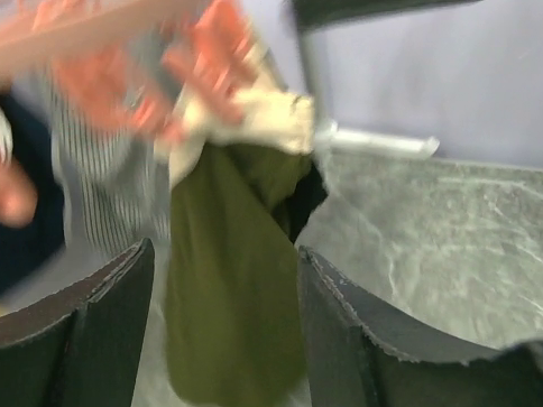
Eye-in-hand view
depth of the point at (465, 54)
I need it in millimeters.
Approximately 584 millimeters.

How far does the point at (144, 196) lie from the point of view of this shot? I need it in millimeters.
I'd estimate 525 millimeters.

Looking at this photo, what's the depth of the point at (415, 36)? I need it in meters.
The depth is 0.597 meters.

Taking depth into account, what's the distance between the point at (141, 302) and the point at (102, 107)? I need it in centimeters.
12.6 centimeters

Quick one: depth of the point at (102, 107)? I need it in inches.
8.6 inches or so.

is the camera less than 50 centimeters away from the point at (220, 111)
Yes

